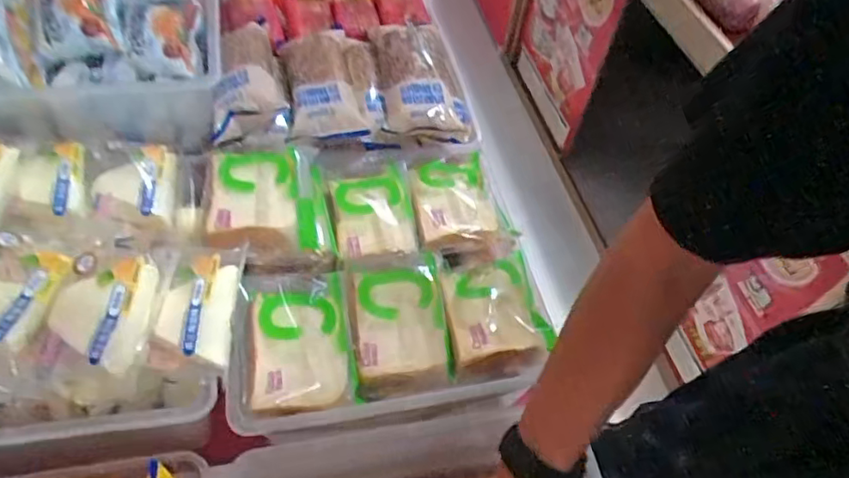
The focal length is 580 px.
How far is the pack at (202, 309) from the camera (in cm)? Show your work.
Edges: (195, 247), (176, 369)
Real span ≈ 10.2 cm
Apparent span = √((195 − 176)² + (369 − 247)²) = 123 px
Depth = focal length × real span / apparent span = 580 × 10.2 / 123 = 48.1 cm
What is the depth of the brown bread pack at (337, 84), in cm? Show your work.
Edges: (331, 29), (331, 138)
Real span ≈ 11.9 cm
Apparent span = 138 − 29 = 109 px
Depth = focal length × real span / apparent span = 580 × 11.9 / 109 = 63.3 cm
